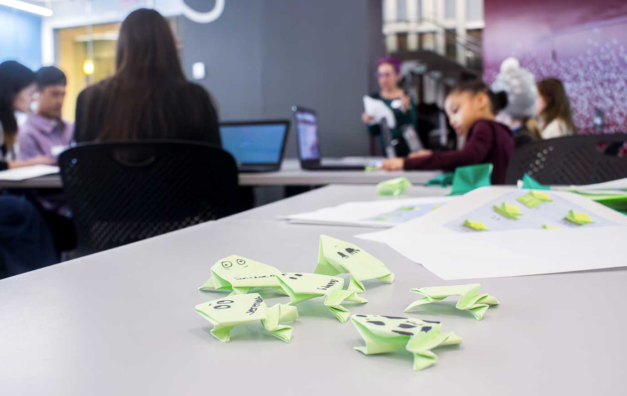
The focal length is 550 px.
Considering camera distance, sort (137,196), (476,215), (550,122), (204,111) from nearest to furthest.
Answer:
(476,215) < (137,196) < (204,111) < (550,122)

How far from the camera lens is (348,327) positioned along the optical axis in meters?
0.34

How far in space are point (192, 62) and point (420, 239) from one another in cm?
441

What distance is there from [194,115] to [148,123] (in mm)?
143

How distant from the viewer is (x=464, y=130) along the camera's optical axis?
8.38ft

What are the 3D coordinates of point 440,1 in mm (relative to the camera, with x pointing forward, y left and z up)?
(7056, -1638, 2537)

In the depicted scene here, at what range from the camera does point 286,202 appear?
3.61 ft

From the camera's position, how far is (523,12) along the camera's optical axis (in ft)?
15.0

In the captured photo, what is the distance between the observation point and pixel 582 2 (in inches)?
172

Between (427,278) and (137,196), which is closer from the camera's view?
(427,278)

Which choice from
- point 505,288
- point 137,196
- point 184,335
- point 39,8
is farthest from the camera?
point 39,8

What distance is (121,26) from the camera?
1838mm

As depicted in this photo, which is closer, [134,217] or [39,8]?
[134,217]

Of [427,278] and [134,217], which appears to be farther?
[134,217]

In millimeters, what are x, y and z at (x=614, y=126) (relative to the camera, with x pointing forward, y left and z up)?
(4292, -2372, 560)

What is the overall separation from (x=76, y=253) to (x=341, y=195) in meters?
0.70

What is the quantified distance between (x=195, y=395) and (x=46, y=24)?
6.19 metres

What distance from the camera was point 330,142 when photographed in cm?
437

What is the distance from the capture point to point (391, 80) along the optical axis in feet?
13.1

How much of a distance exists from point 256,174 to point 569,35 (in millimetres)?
3374

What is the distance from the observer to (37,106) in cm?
353

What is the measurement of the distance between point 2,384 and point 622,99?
480 centimetres

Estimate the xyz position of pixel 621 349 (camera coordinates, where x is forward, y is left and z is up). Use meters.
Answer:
(0.29, -0.16, -0.08)
